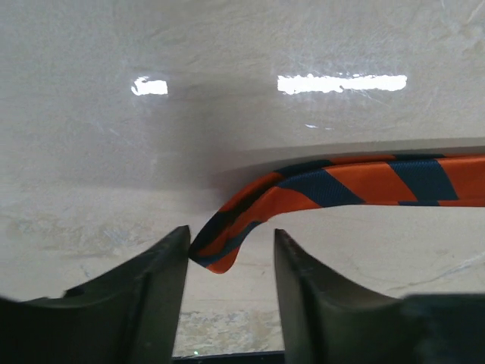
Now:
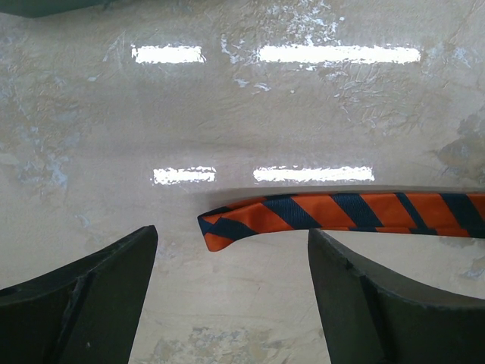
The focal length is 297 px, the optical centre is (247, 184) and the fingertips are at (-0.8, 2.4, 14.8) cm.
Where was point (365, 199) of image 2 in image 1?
[443, 166]
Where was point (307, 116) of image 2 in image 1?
[363, 14]
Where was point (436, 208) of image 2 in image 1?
out of view
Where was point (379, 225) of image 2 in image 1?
[449, 198]
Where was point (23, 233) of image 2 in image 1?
out of view
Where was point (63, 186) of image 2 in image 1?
out of view
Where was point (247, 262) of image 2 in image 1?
[248, 245]
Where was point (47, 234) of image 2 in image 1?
out of view
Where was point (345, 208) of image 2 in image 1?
[408, 178]
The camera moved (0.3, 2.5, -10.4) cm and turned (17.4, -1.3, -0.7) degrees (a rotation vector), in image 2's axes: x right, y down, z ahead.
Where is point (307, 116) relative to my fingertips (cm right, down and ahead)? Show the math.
Match in image 1: (363, 14)
Lens distortion: small
With the camera's turn undone = (363, 14) rotated by (-17.4, 1.3, 0.7) degrees = (359, 119)
Shift in x = 359 - 307 = 52 px
Pixels from centre = 359 - 247 = 112 px
Depth = (focal length * move right - pixels from centre * move ahead) / shift = (297 * 0.3 - 112 * (-10.4)) / 52 = (89.1 - (-1164.8)) / 52 = 1253.9 / 52 = 24.1 cm
Right of the camera = (x - centre x) * depth / focal length = (307 - 247) * 24.1 / 297 = 4.9 cm
Down from the camera = (y - centre y) * depth / focal length = (116 - 184) * 24.1 / 297 = -5.5 cm
From the fingertips = (right, down, depth) - fingertips = (4.9, -5.5, 24.1) - (-0.8, 2.4, 14.8) = (5.7, -7.9, 9.3) cm
Is that point where the fingertips would close? no
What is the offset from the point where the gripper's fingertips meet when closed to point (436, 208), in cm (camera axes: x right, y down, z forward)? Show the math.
Match in image 1: out of view, so can't triangulate
Depth ≈ 26.0 cm
Right of the camera ≈ 16.8 cm
Down from the camera ≈ 2.2 cm
From the fingertips = (right, down, depth) - fingertips = (16.8, 2.2, 26.0) - (-0.8, 2.4, 14.8) = (17.6, -0.2, 11.2) cm
Is that point where the fingertips would close? no
